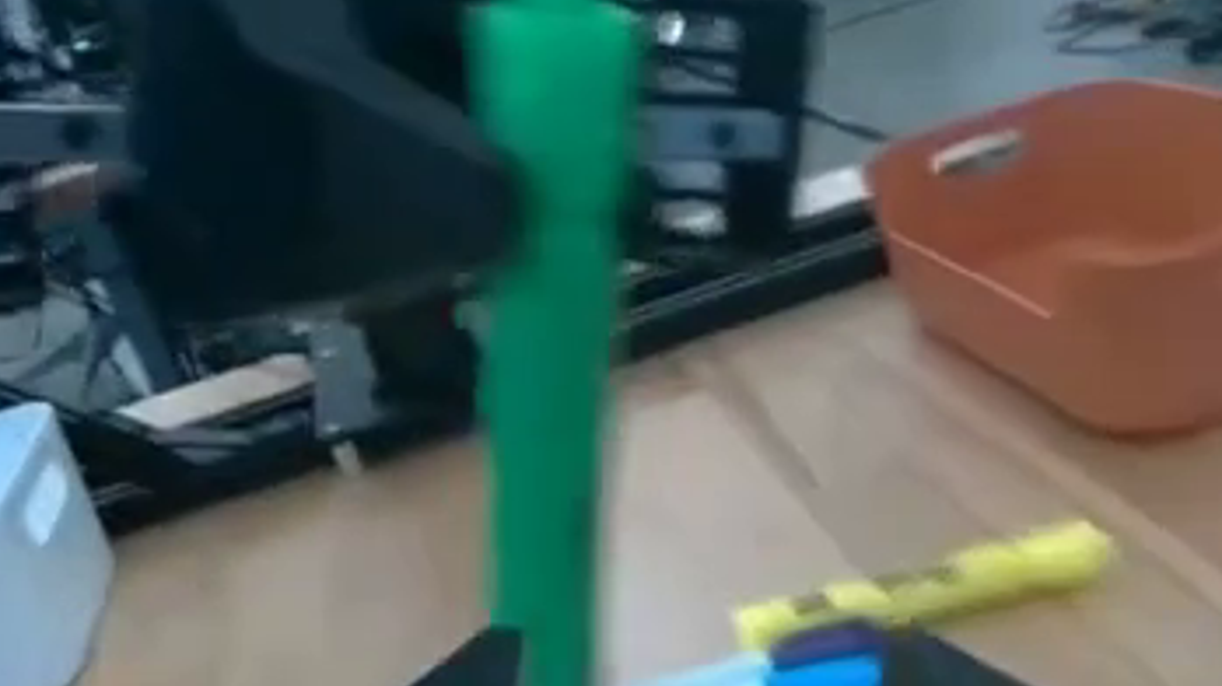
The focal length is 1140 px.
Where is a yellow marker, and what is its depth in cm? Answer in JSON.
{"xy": [1034, 565], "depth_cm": 36.5}
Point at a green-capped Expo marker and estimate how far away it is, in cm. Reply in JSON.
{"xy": [551, 36], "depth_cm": 13.2}
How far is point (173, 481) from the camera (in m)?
0.584
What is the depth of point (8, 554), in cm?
44.3
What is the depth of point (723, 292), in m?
0.605
